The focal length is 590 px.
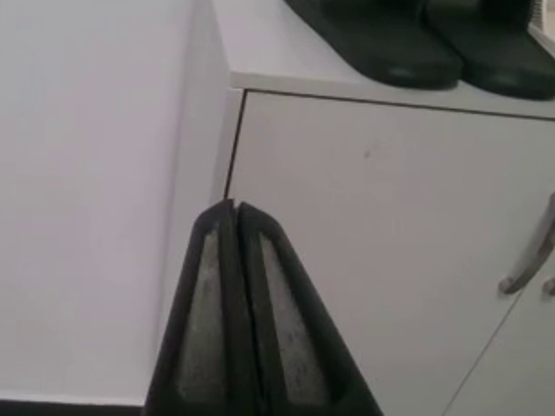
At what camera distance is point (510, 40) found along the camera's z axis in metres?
0.481

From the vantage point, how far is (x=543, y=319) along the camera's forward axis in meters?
0.576

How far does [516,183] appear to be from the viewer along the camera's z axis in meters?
0.473

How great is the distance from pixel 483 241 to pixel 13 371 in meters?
0.776

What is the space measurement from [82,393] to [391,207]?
743mm

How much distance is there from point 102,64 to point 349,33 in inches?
13.89

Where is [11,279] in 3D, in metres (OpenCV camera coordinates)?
(-0.392, 0.104, 0.809)

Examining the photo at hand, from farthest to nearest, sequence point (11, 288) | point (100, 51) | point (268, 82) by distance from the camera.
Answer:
point (11, 288), point (100, 51), point (268, 82)

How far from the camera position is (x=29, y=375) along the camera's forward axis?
0.926m

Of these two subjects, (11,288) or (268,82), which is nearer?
(268,82)

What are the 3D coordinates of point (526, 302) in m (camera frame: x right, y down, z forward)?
(0.220, 0.086, 0.559)

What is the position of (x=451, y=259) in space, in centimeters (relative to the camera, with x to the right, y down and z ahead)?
(13.9, 4.3, 50.7)

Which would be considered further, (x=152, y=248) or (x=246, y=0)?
(x=152, y=248)

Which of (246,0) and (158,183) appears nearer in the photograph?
(246,0)

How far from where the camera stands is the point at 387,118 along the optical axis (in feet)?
1.365

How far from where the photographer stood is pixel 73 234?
78.4 cm

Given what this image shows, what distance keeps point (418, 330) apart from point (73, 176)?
45.9 centimetres

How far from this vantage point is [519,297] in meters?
0.552

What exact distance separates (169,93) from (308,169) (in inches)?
13.09

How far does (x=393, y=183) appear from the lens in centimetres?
45.0

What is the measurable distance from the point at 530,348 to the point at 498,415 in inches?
4.21

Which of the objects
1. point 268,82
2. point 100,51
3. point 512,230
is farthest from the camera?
point 100,51

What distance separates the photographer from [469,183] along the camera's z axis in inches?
18.25
